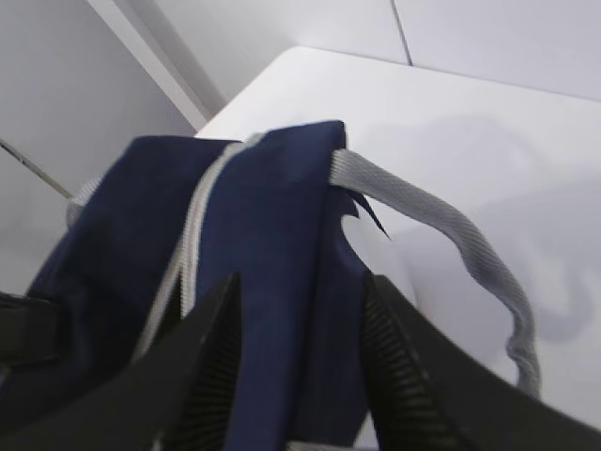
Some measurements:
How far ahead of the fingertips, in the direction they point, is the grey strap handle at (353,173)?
3.2 in

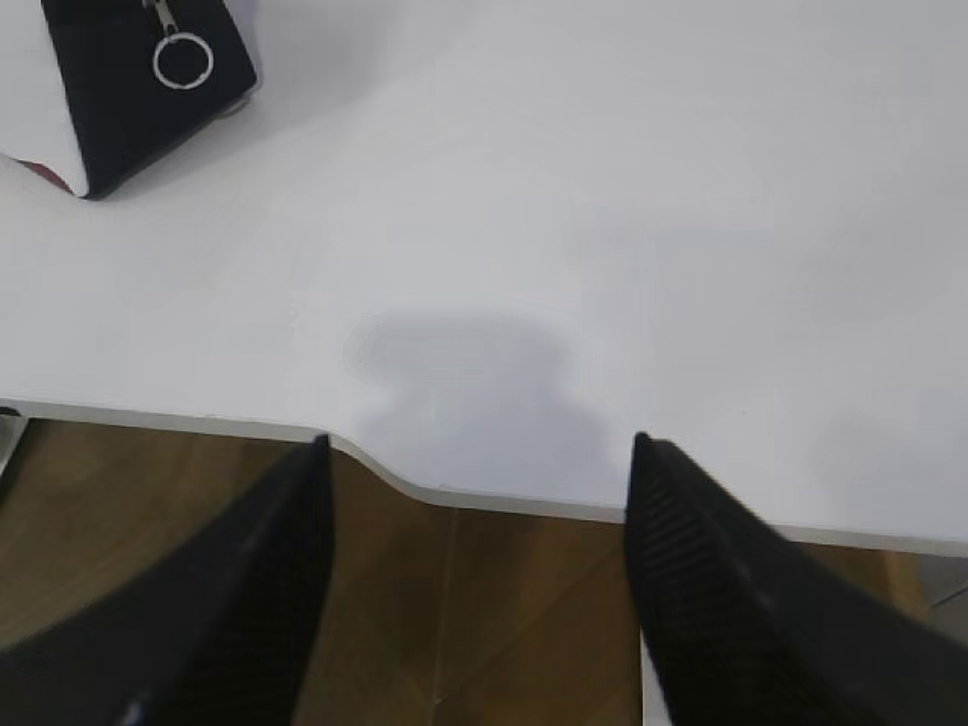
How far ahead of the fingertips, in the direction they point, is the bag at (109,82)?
11.8 in

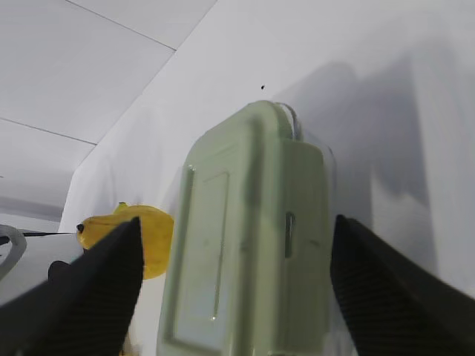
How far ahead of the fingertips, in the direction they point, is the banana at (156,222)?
7.2 in

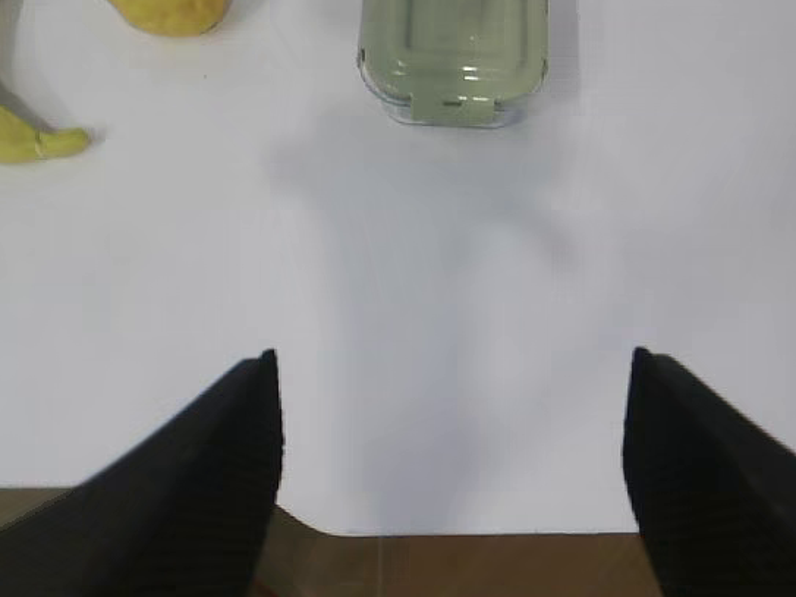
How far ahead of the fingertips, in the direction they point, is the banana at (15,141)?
11.7 in

